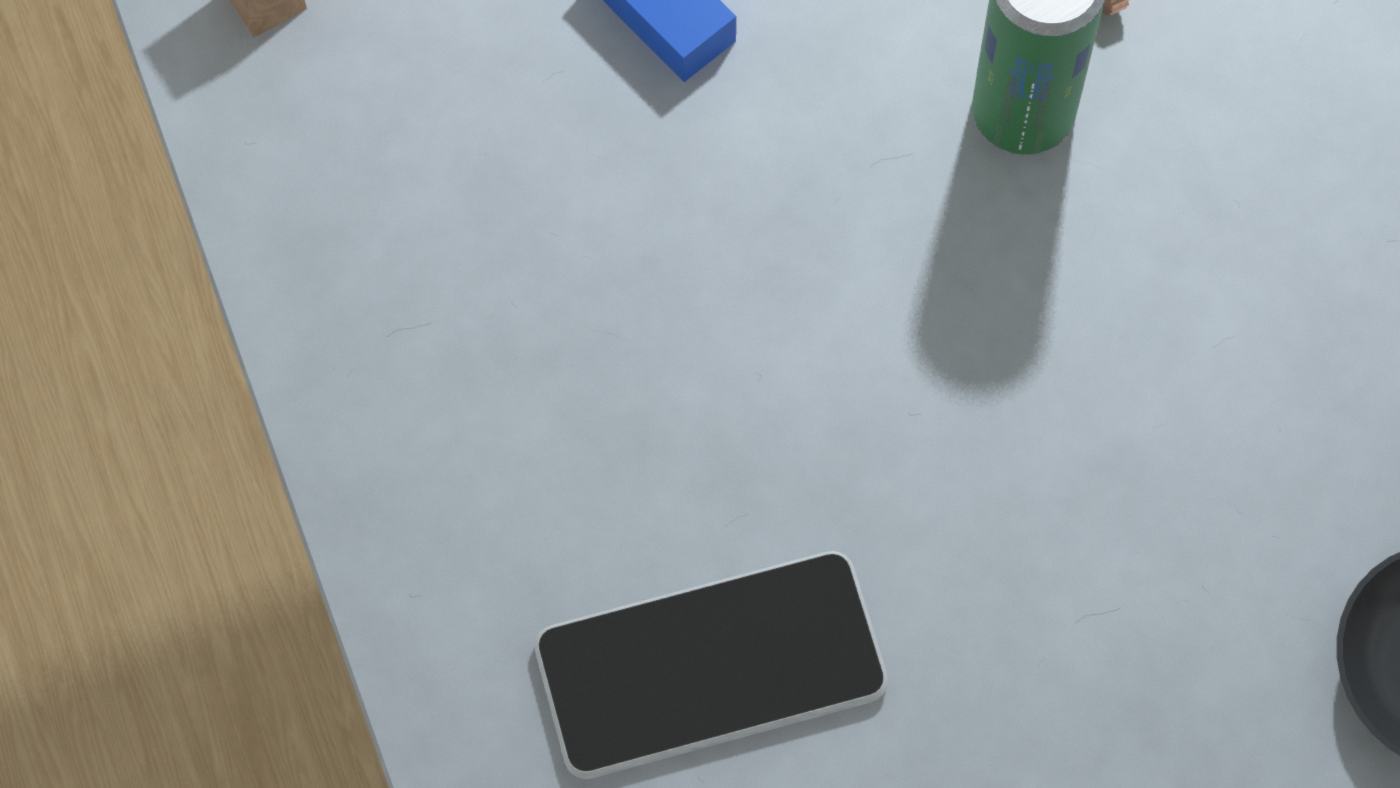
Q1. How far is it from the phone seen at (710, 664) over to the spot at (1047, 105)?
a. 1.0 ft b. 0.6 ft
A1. a

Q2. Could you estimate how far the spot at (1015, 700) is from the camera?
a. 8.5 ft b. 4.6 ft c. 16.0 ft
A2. b

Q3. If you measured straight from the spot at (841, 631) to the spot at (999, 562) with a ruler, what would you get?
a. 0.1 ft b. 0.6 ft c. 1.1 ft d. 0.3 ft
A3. d

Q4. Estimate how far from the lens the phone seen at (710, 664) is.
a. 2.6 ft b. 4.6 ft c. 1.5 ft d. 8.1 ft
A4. b

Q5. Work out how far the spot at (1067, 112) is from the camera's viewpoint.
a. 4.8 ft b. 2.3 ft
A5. a

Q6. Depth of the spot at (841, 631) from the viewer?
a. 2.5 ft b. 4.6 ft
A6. b

